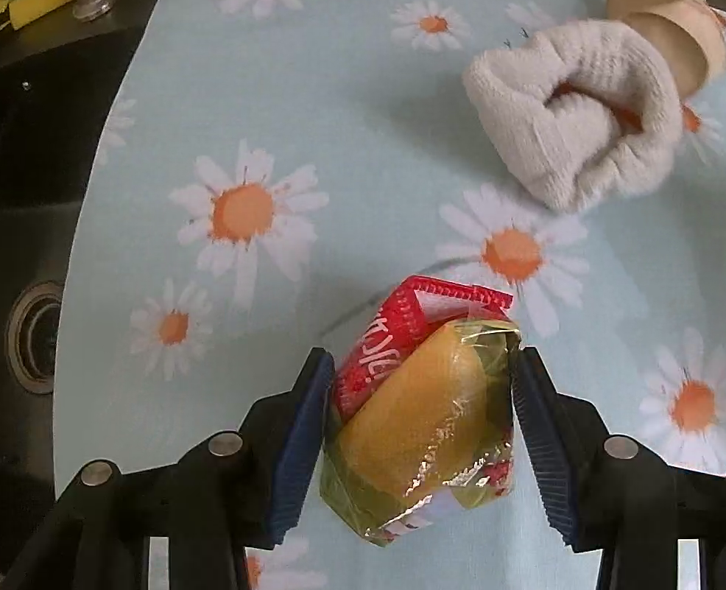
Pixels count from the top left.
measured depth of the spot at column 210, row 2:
8 inches
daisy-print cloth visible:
Yes
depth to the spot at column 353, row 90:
7 inches
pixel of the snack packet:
column 425, row 418
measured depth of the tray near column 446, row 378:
No tray in this image
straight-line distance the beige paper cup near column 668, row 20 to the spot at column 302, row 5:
7 inches
